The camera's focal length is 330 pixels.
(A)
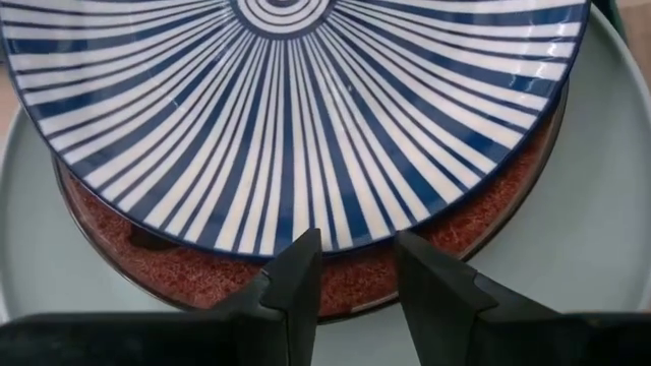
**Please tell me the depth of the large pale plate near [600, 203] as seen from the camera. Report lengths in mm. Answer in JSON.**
{"estimate_mm": 140}

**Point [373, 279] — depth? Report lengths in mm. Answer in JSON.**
{"estimate_mm": 112}

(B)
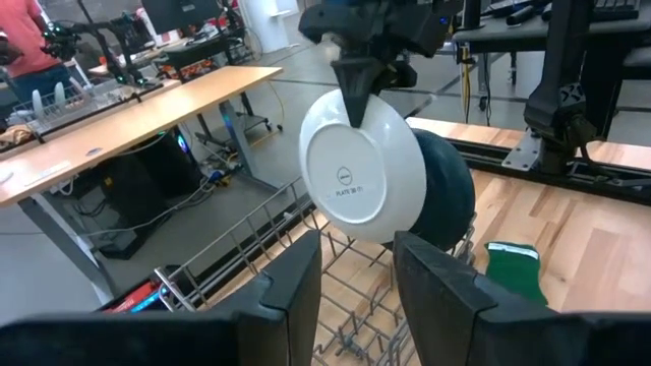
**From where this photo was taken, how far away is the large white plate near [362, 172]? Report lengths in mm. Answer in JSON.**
{"estimate_mm": 383}

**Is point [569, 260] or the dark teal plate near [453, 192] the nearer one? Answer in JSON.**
{"estimate": "dark teal plate near [453, 192]"}

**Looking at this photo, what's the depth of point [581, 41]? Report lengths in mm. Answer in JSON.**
{"estimate_mm": 467}

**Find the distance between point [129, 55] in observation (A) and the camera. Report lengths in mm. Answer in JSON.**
{"estimate_mm": 142}

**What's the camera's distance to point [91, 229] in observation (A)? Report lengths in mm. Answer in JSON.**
{"estimate_mm": 129}

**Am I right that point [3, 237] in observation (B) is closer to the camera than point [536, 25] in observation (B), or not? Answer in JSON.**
{"estimate": false}

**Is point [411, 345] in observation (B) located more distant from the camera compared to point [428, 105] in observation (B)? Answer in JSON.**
{"estimate": false}

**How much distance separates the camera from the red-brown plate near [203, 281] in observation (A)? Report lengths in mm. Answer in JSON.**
{"estimate_mm": 117}

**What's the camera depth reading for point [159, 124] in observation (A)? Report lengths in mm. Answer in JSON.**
{"estimate_mm": 135}

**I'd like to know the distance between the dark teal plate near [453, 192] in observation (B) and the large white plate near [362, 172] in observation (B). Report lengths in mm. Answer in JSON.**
{"estimate_mm": 116}

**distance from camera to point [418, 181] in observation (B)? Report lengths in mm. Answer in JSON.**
{"estimate_mm": 362}

